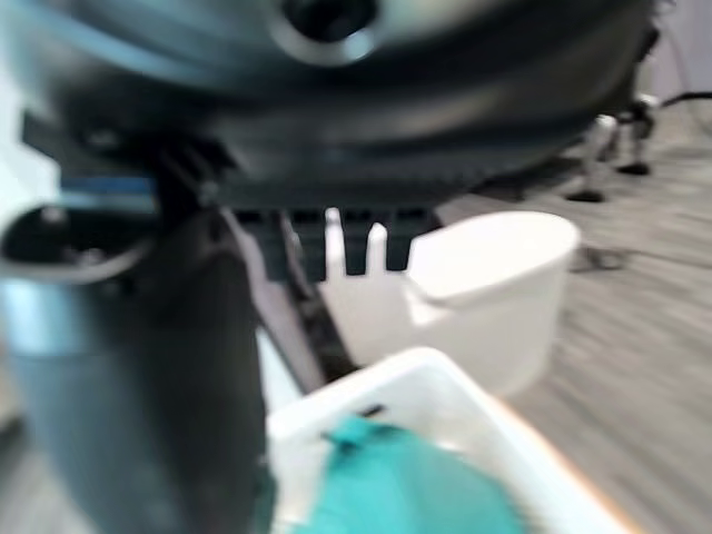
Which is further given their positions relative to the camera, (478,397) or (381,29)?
(478,397)

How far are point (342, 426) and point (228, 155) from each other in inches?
13.80

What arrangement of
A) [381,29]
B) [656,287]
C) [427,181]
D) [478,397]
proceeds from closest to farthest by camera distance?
[381,29] → [427,181] → [478,397] → [656,287]

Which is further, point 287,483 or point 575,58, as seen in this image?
point 287,483

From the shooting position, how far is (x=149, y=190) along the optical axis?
0.062m

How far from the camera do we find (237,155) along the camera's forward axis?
0.061 m

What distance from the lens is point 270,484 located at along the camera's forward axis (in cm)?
10.8

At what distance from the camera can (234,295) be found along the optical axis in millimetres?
82

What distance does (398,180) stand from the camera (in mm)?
67

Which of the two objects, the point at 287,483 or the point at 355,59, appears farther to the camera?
the point at 287,483

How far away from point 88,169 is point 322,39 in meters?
0.049

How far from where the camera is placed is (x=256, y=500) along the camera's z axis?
101mm

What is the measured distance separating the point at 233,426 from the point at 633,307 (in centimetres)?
136.0

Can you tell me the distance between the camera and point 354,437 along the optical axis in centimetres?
34.4

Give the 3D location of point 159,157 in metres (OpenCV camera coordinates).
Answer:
(-0.036, -0.022, 0.062)

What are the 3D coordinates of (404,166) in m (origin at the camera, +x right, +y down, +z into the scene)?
(0.009, -0.020, 0.060)

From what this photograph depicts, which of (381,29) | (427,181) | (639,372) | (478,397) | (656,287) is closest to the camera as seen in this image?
(381,29)

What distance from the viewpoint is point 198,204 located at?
0.070 m

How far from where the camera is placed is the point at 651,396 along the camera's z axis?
830 mm

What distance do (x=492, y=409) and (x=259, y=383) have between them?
281 millimetres

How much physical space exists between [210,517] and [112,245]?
0.071m

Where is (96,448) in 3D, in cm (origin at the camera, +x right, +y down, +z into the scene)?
(-5.3, 3.5, 6.8)

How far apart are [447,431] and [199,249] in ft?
1.363
